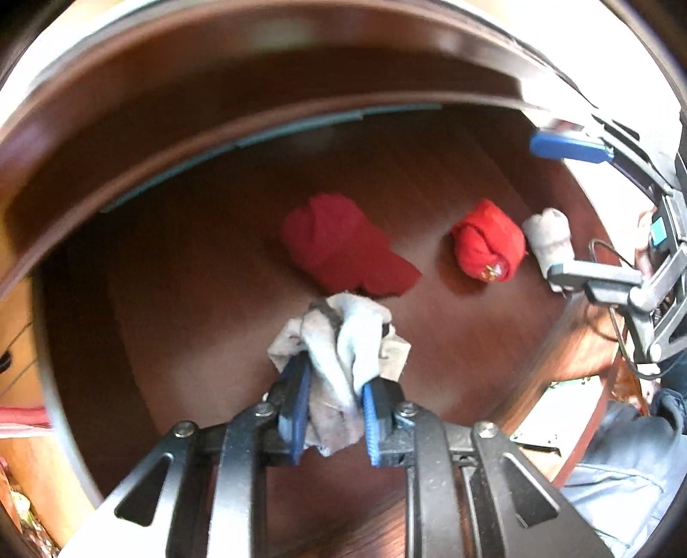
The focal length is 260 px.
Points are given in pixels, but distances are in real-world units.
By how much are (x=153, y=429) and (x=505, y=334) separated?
0.293 m

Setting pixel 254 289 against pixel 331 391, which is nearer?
pixel 331 391

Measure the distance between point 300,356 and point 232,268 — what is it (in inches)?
4.18

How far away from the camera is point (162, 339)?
0.515 feet

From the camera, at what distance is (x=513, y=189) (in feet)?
0.859

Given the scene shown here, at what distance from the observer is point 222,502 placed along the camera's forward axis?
0.039 meters

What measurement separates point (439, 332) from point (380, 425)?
0.138 meters

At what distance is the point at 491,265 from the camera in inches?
7.31

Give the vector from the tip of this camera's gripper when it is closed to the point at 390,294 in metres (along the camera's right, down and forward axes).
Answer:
(0.039, -0.034, 0.058)

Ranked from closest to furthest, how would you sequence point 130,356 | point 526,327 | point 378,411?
point 378,411, point 130,356, point 526,327

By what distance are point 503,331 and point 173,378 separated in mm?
266

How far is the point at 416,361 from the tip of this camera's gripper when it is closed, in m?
0.077

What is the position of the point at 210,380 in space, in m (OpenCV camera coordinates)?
(-0.084, 0.058, 0.155)

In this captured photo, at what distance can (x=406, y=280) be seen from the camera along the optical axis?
192mm

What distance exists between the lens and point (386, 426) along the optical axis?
0.068 m

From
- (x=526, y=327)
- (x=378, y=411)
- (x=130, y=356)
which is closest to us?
(x=378, y=411)

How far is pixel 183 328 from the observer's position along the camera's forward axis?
16.2 centimetres

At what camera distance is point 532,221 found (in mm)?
225

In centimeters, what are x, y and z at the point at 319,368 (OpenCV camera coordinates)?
(-0.6, 2.8, 9.5)

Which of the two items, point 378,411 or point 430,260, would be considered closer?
point 378,411

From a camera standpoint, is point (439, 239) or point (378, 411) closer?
point (378, 411)

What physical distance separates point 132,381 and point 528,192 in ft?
1.459

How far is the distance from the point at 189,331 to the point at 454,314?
19.9cm

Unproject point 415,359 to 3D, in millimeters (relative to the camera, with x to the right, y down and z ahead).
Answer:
(57, 48, 181)

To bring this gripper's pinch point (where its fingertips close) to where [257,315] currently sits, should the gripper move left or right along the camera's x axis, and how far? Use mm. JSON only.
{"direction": "left", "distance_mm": 53}

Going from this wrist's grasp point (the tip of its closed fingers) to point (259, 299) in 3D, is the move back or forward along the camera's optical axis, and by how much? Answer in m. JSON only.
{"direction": "forward", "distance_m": 0.046}

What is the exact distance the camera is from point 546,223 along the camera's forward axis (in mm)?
211
